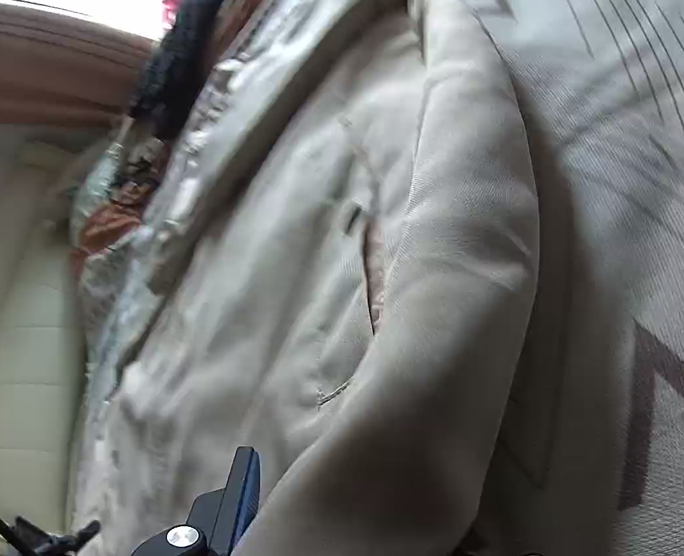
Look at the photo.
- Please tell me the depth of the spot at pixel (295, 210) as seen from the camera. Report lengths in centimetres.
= 22.7
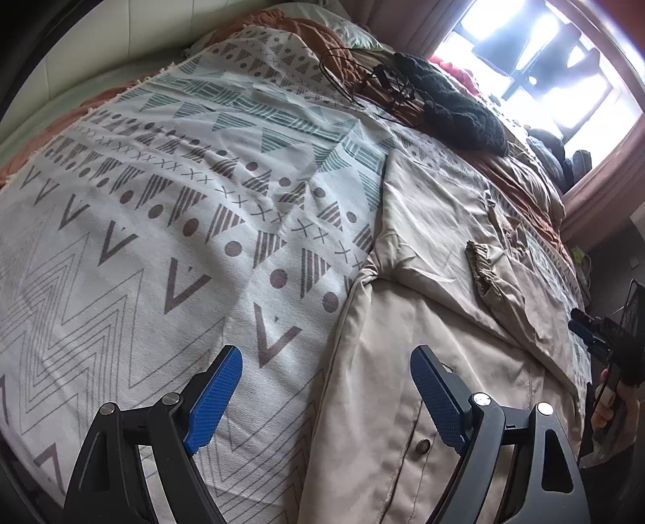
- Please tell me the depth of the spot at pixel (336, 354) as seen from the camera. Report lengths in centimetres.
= 16.9
